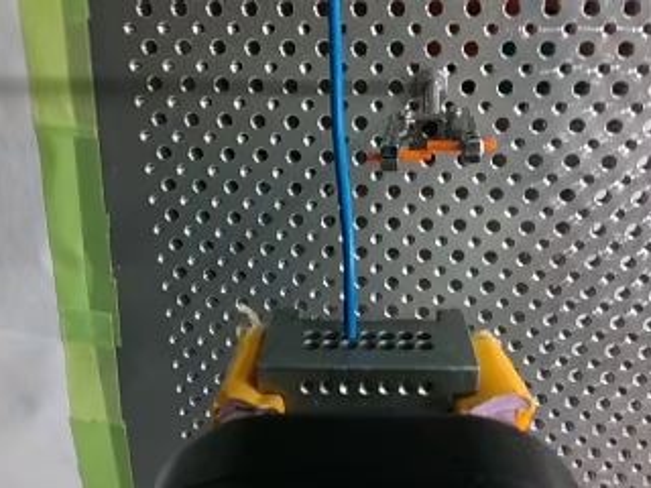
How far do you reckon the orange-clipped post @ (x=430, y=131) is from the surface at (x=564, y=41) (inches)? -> 5.5 in
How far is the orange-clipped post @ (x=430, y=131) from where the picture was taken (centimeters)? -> 23.1 cm
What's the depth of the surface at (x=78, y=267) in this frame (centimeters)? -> 42.1 cm
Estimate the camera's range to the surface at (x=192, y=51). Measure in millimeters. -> 355 mm
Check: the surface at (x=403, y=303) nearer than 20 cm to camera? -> No
